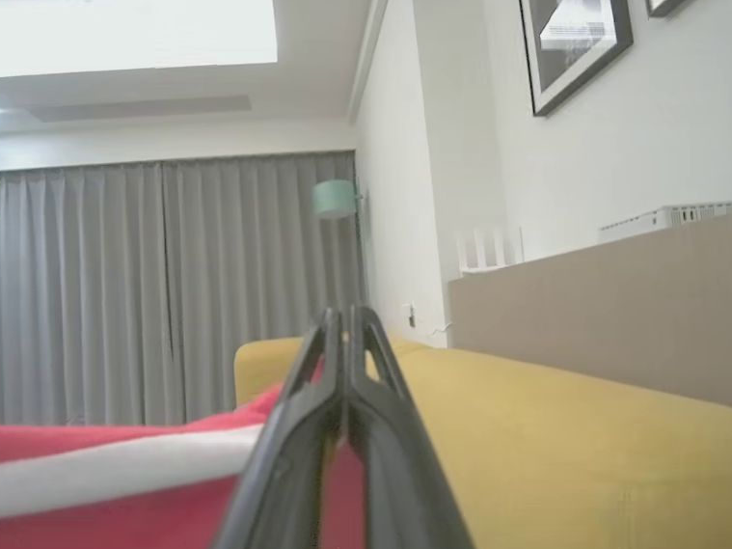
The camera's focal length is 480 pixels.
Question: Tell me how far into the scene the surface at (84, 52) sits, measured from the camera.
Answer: 2.61 m

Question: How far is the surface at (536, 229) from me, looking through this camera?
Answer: 1.57 m

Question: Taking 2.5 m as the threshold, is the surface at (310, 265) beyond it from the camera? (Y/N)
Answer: Y

